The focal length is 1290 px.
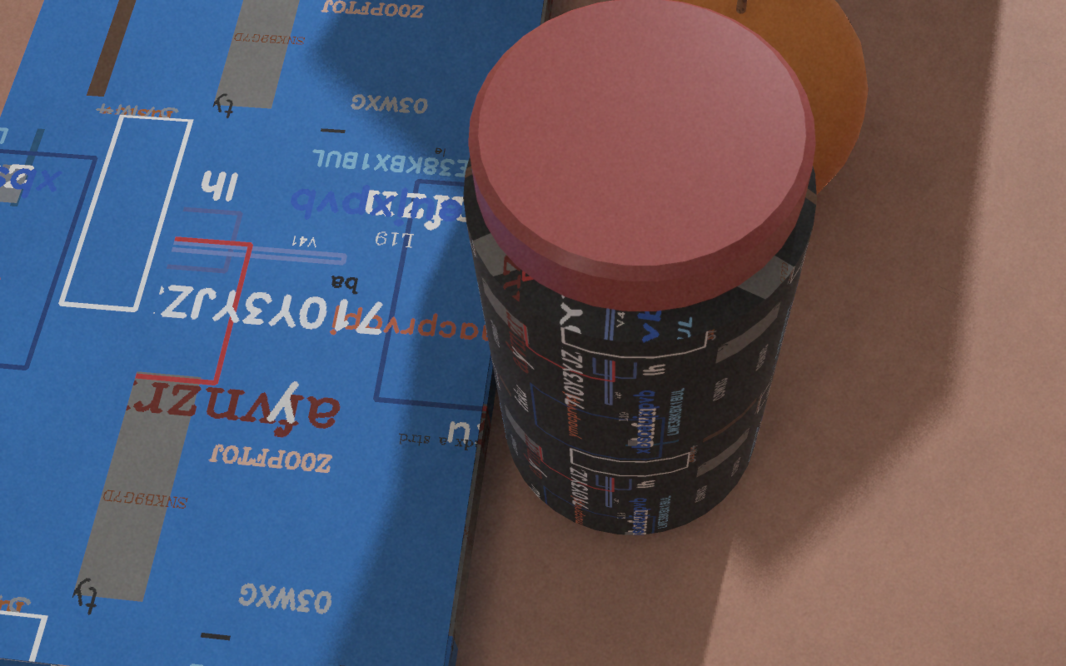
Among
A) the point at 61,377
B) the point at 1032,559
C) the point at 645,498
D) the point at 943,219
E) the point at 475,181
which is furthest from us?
the point at 943,219

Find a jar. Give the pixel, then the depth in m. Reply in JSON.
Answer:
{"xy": [638, 252], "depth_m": 0.223}

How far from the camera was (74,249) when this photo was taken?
1.236 ft

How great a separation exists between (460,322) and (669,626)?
10.0cm

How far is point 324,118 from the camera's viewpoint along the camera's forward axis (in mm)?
394

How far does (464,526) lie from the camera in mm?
332

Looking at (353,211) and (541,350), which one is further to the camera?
(353,211)

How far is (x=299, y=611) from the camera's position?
1.062ft

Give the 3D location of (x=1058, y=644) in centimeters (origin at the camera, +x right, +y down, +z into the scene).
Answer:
(13.2, 7.8, 32.4)

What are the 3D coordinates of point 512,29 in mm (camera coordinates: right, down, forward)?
(-6, -96, 406)

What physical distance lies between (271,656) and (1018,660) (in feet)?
0.61

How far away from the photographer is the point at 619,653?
32.8 cm

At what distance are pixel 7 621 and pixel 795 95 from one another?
0.23m

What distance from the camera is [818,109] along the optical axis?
13.11 inches

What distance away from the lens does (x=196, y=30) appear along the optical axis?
41.2 centimetres

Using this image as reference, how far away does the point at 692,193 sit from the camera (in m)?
0.23

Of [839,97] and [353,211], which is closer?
[839,97]

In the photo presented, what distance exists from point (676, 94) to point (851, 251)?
6.20 inches
